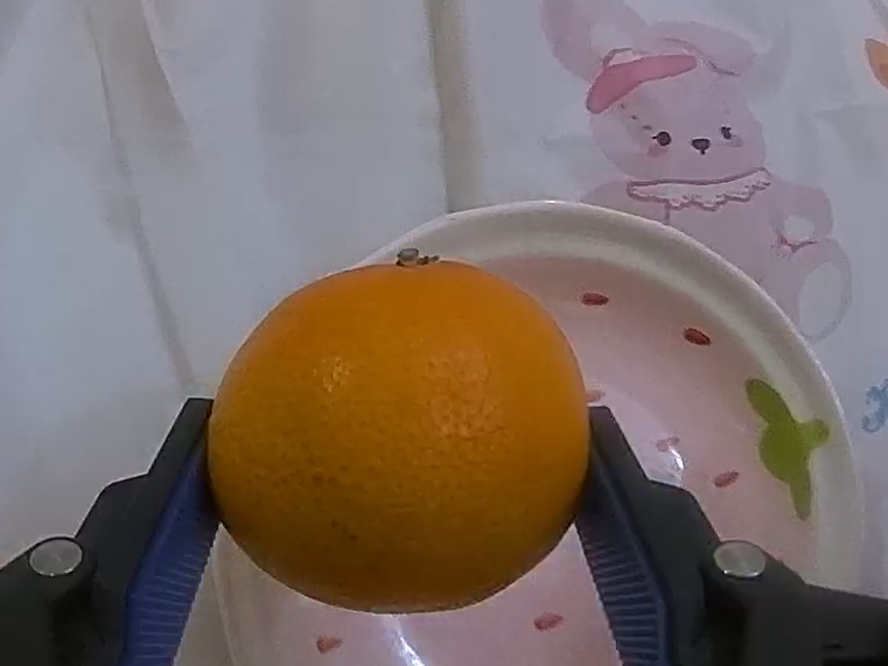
**Question:** What's the range from the camera to the large orange at pixel 400,416, in cm?
**Answer:** 9.0

**Question:** Jaw opening for the large orange at pixel 400,416, in cm?
**Answer:** 5.6

